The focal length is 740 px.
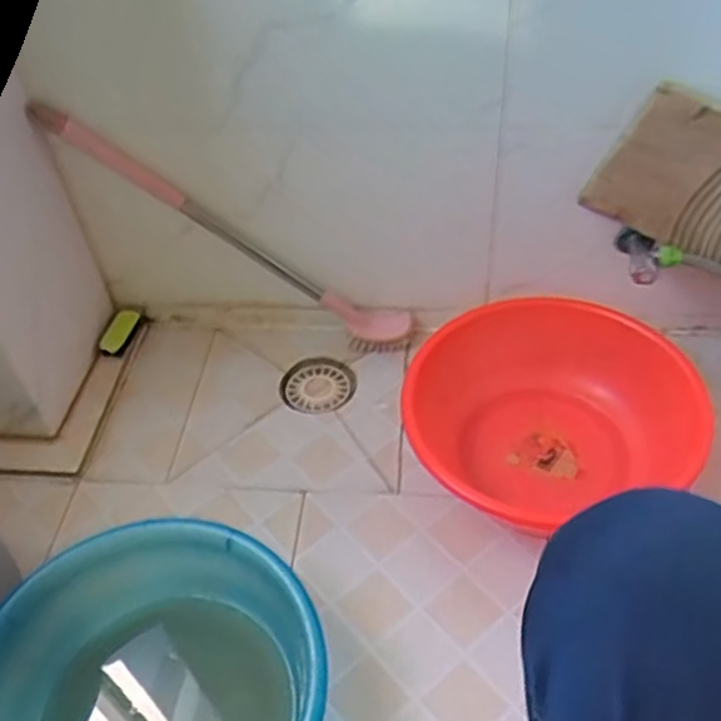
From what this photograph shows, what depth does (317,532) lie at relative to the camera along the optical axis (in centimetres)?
88.9

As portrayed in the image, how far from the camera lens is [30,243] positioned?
2.953 feet

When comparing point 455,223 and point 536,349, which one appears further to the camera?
point 455,223

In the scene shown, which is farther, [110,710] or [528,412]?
[110,710]

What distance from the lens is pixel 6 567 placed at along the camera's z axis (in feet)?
2.858

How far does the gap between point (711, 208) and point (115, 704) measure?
1604mm

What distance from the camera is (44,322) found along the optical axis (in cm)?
93.9

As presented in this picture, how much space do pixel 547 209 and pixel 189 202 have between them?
45.3cm

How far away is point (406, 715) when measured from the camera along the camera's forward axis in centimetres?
74.1

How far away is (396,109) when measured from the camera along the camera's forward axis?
1014 mm

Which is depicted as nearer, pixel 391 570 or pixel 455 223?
pixel 391 570

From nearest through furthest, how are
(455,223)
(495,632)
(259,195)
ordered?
1. (495,632)
2. (259,195)
3. (455,223)

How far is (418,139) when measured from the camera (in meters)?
1.020

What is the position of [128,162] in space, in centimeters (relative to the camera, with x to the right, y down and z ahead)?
(-28.1, -24.0, 89.8)

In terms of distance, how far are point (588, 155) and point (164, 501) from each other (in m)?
0.656

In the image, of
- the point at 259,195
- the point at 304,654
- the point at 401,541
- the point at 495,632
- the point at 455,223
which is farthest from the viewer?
the point at 455,223

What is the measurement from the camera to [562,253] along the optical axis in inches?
38.84

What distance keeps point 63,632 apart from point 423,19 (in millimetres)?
768

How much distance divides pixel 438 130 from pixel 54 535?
0.710 m

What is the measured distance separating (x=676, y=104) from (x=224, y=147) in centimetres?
51.0

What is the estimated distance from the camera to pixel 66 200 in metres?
0.976

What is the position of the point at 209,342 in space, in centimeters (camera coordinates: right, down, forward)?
(-22.7, -2.7, 111.7)

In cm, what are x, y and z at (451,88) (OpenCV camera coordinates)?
(11.5, -34.4, 93.6)
